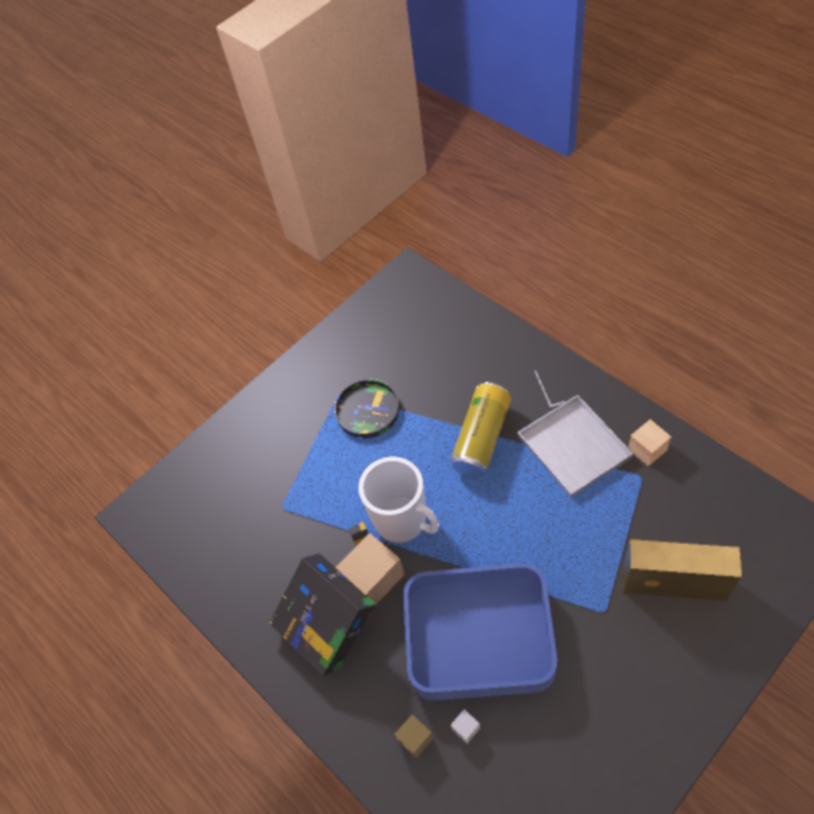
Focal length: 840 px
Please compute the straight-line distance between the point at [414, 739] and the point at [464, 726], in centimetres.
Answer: Approximately 6 cm
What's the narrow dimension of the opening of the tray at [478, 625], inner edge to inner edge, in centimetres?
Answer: Approximately 14 cm
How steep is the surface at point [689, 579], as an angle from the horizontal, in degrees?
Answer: Approximately 89 deg
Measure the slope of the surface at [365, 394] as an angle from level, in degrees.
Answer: Approximately 0 deg
